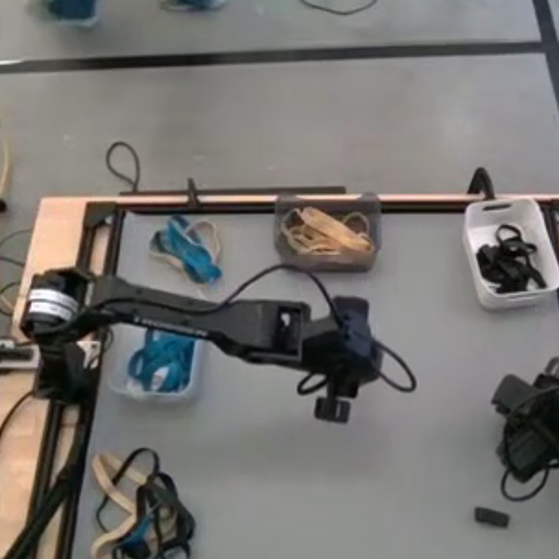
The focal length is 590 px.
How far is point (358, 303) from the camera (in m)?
0.863
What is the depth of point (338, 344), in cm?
72.3
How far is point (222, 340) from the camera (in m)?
0.720
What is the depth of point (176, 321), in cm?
69.2
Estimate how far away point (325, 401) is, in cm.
85.1
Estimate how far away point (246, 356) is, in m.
0.730
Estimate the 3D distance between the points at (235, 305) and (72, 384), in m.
0.350
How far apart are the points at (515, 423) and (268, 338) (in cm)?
46.0
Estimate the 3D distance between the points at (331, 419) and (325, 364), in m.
0.087
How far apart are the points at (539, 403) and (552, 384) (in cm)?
6.6
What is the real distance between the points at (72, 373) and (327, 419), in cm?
39.9
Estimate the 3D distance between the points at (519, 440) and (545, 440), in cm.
3.7
